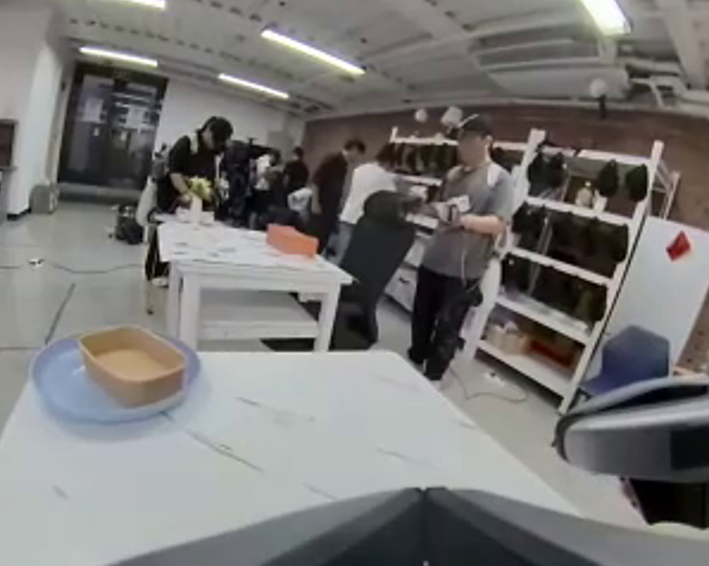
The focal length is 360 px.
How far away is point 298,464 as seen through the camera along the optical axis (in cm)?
42.6

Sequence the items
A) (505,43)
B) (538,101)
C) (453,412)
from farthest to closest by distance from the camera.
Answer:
1. (538,101)
2. (505,43)
3. (453,412)

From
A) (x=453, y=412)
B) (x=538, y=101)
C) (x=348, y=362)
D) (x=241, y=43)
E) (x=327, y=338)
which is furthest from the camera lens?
(x=241, y=43)

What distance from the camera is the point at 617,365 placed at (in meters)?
1.823

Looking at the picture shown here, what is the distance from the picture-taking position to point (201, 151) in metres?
2.571

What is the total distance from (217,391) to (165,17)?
17.694 feet

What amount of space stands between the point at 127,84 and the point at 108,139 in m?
0.901

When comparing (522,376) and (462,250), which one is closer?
(462,250)

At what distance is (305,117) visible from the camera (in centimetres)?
601.2

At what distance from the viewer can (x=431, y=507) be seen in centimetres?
9.4

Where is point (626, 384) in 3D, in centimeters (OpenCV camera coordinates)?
(165.3, 60.4, 175.7)

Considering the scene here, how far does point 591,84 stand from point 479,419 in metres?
2.610

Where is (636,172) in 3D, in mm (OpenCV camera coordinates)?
(1744, -747, 1822)

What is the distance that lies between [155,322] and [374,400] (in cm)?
223.5

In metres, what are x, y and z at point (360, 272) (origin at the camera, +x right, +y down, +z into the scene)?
(0.028, -0.053, 1.745)

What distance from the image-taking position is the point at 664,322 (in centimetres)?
169.9

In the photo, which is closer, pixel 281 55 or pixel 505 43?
pixel 505 43

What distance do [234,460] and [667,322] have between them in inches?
94.94

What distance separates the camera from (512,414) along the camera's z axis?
211.0cm

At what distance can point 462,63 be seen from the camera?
3571mm

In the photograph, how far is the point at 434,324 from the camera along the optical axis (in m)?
2.201

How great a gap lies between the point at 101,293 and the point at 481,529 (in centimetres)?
318.9

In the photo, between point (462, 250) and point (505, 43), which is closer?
point (462, 250)
